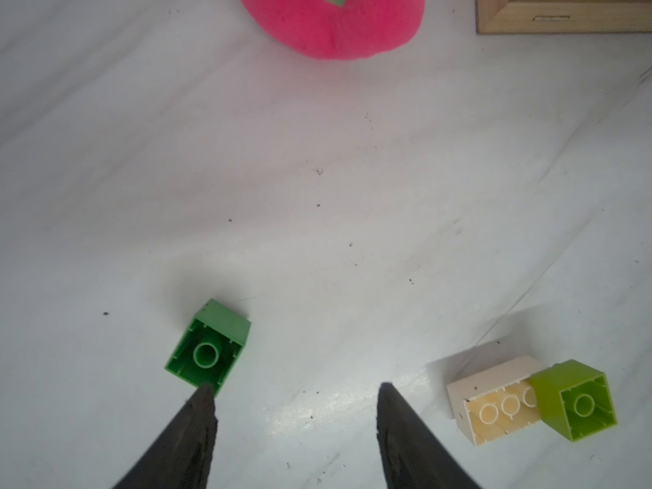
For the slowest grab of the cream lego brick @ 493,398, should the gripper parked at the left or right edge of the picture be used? left
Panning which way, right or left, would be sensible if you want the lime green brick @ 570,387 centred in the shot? right
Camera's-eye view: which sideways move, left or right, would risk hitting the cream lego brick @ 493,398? right
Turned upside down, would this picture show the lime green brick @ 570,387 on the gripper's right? no
